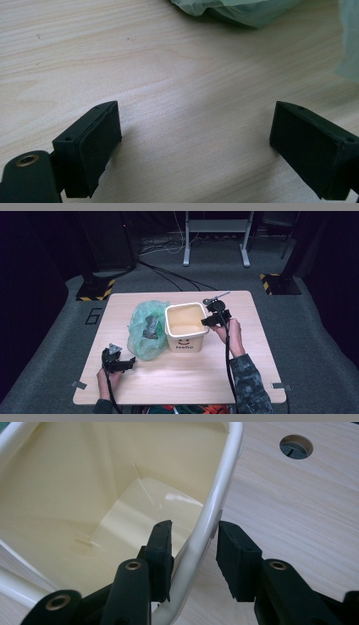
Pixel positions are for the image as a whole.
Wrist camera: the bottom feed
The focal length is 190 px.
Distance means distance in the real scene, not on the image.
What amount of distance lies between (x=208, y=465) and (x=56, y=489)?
170 mm

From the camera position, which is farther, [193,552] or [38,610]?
[193,552]

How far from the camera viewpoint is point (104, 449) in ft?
0.74

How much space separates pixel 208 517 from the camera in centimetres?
9.2

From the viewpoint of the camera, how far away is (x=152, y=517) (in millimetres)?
273

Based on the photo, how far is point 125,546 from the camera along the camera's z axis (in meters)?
0.26

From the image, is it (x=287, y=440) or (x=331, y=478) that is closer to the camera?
(x=331, y=478)

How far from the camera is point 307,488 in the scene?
0.879 feet

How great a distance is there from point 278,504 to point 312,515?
0.04 m

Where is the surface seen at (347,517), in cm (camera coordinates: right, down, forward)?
(22.5, -0.7, 24.8)

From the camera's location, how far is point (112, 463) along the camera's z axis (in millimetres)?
245

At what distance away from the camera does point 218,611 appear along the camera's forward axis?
223 millimetres

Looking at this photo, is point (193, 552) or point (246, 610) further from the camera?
point (246, 610)

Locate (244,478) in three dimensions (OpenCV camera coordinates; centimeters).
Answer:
(9.8, -7.0, 28.3)

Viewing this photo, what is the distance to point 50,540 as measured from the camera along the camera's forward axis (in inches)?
8.18

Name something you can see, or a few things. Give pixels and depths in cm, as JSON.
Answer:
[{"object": "cream bin", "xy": [101, 485], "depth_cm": 24.8}]

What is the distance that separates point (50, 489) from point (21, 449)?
0.150ft

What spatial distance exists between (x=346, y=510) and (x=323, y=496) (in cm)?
3.3
